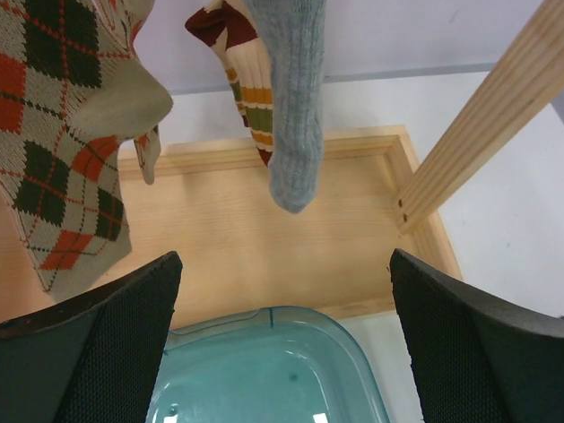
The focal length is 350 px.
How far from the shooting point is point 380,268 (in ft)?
1.416

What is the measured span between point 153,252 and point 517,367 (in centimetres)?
40.9

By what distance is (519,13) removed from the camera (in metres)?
0.555

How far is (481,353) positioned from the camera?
78mm

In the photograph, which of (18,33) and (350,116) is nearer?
(18,33)

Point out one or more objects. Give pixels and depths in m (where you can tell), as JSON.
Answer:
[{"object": "grey sock", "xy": [295, 115]}, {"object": "striped sock", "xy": [238, 70], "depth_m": 0.304}, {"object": "argyle sock", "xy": [57, 176]}]

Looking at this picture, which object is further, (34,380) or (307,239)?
(307,239)

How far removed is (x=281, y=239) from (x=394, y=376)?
203mm

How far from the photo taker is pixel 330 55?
552 mm

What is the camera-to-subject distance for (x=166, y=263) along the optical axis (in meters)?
0.130

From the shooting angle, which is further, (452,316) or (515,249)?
(515,249)

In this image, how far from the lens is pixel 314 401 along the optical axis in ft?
1.207

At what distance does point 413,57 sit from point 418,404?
1.719 feet

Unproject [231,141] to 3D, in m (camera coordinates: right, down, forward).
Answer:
(-0.063, -0.089, 0.446)

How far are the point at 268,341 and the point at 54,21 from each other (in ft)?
1.082

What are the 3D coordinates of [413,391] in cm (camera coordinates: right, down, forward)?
(14.4, 19.7, 37.9)

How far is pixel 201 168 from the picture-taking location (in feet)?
1.532

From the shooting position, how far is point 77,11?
0.470 ft
